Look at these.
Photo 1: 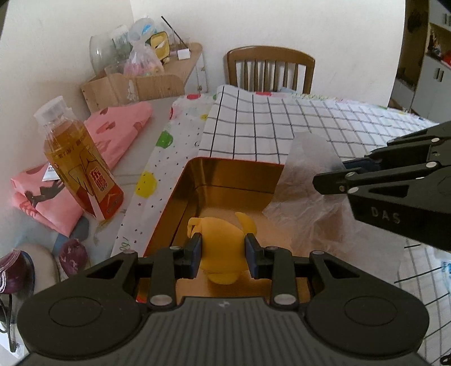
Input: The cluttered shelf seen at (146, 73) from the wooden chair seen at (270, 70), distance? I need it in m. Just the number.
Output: 0.73
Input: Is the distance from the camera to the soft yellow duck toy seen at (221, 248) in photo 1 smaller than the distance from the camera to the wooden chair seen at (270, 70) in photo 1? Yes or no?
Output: Yes
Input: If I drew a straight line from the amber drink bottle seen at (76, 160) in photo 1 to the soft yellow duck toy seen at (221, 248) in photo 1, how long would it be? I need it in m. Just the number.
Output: 0.20
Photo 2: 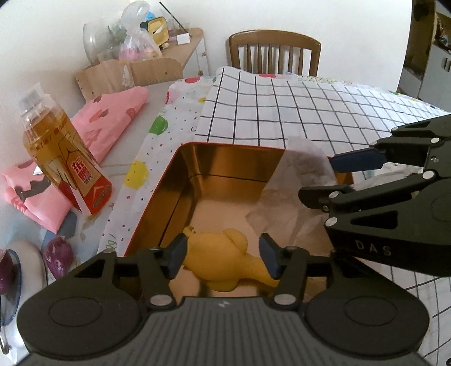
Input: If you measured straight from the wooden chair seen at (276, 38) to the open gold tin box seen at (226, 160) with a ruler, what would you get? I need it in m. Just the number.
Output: 0.95
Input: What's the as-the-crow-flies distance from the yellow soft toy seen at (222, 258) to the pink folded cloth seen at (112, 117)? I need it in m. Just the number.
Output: 0.37
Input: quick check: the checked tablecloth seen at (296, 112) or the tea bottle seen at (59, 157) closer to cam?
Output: tea bottle
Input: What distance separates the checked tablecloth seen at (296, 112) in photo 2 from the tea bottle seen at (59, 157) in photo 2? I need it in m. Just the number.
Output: 0.38
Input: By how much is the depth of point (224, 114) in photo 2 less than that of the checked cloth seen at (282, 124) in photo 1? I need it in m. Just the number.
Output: 0.06
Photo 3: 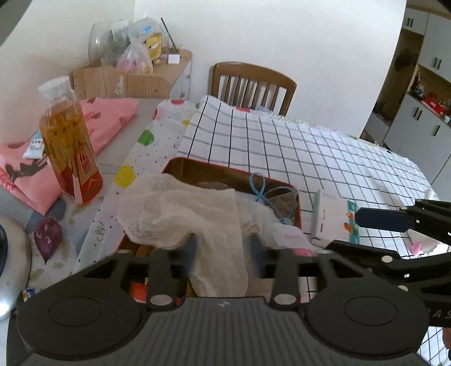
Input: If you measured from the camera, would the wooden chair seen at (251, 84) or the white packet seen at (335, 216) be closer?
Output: white packet
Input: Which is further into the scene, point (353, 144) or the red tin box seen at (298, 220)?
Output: point (353, 144)
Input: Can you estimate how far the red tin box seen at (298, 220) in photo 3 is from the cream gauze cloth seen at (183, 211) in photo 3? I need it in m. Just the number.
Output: 0.14
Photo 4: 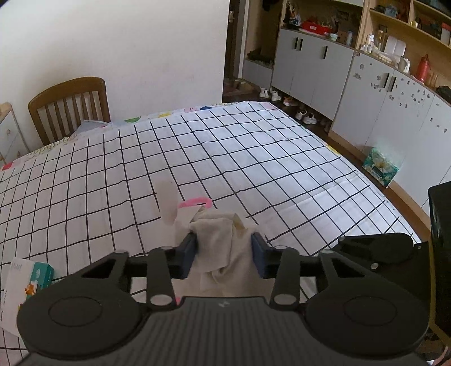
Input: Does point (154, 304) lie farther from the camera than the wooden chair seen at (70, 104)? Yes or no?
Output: No
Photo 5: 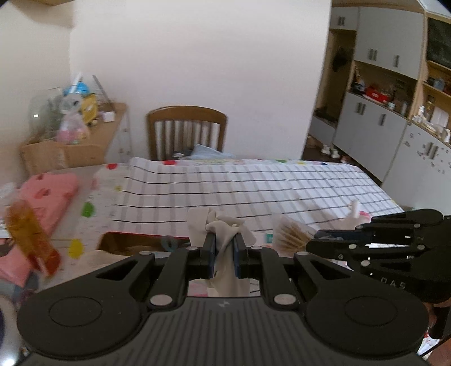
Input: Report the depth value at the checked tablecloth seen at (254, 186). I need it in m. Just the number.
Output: 0.61
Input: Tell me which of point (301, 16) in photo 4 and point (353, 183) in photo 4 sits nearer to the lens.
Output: point (353, 183) in photo 4
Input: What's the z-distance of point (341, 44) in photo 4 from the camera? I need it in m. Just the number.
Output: 1.42
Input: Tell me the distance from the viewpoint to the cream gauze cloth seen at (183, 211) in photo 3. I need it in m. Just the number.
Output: 0.19
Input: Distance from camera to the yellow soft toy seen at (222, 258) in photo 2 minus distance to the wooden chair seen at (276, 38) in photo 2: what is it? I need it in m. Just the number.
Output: -0.66
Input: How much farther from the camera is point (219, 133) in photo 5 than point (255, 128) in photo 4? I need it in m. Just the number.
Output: 0.71
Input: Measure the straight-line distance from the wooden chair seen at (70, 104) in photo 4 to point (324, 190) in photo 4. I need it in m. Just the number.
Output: 1.15
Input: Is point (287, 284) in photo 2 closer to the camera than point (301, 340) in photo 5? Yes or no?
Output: No
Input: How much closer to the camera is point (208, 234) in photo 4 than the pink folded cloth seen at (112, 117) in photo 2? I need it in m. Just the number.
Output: 0.23
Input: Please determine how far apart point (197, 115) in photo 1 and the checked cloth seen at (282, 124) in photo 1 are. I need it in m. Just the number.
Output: 0.19
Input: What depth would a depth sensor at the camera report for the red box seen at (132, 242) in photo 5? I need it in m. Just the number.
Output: 0.35
